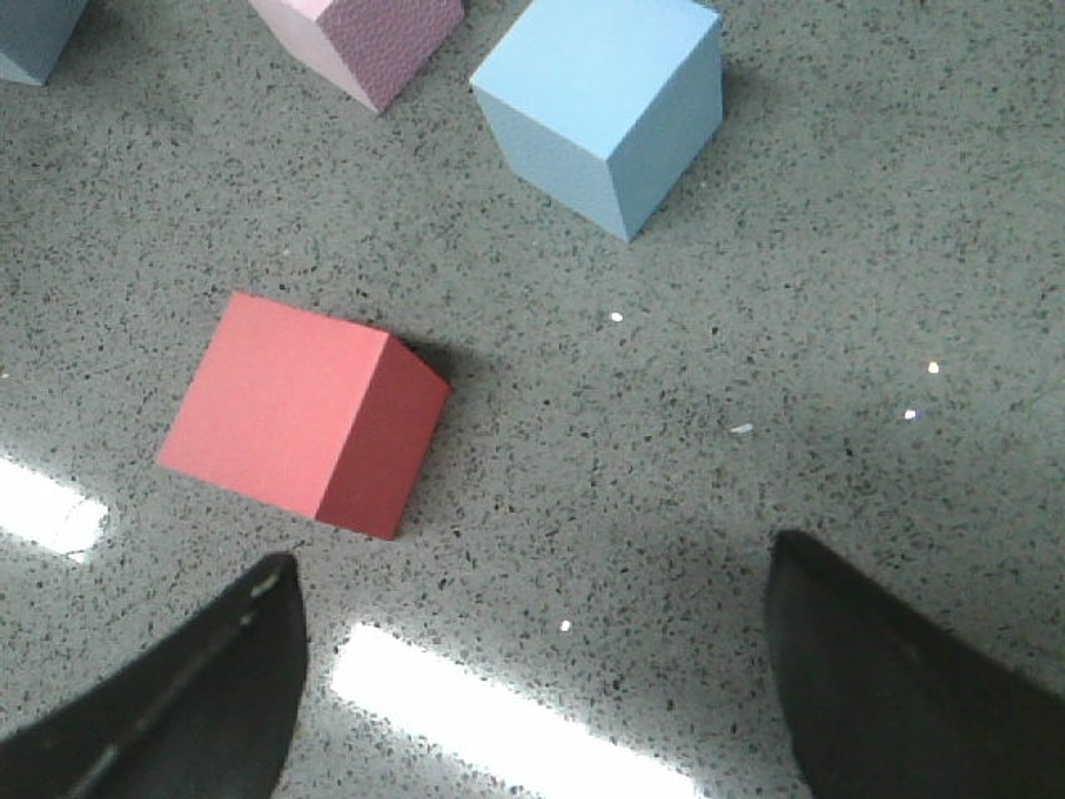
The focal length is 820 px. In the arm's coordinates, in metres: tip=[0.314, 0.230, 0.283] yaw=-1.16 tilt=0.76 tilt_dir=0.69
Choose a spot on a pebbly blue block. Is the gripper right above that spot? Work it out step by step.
Pebbly blue block: pixel (596, 92)
Where the gripper would land: (679, 656)
Offset right in the picture ≈ -0.005 m
Offset up in the picture ≈ 0.168 m
Picture right, in the arm's axes = (cos(yaw), sin(yaw)) = (cos(-1.16), sin(-1.16)) = (0.399, -0.917)
Picture up, in the arm's axes = (-sin(yaw), cos(yaw)) = (0.917, 0.399)
Move = offset right × picture right + offset up × picture up = -0.005 × (0.399, -0.917) + 0.168 × (0.917, 0.399) = (0.152, 0.072) m
Target = tip + move = (0.314, 0.230) + (0.152, 0.072) = (0.466, 0.302) m
Distance to move = √(0.152² + 0.072²) = 0.168 m
Lined up (within 0.02 m)? 0.168 ≥ 0.02, so no
